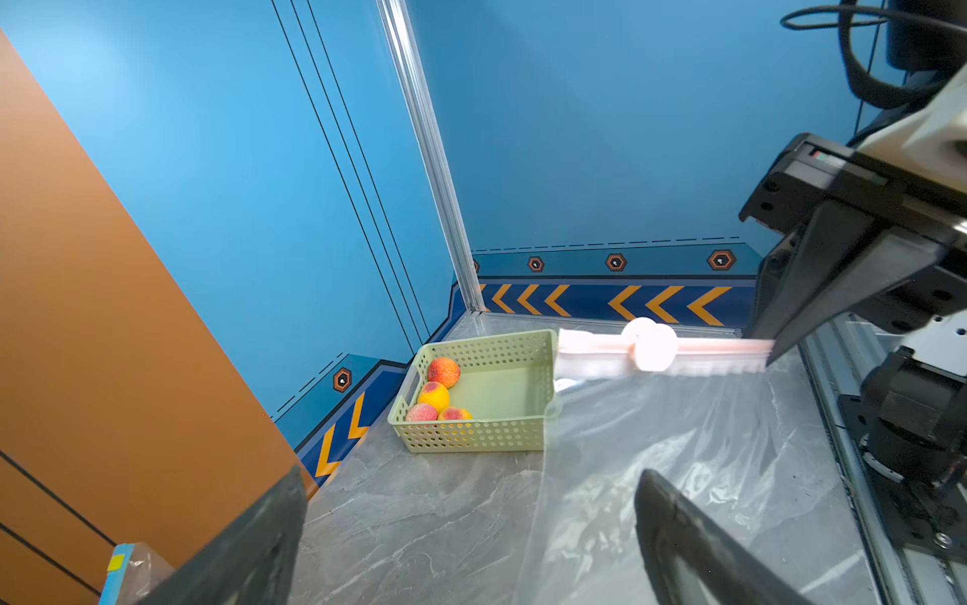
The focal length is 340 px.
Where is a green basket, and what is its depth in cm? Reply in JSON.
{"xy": [505, 387], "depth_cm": 68.7}
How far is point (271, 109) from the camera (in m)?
0.55
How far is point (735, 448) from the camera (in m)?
0.48
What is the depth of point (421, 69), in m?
0.79
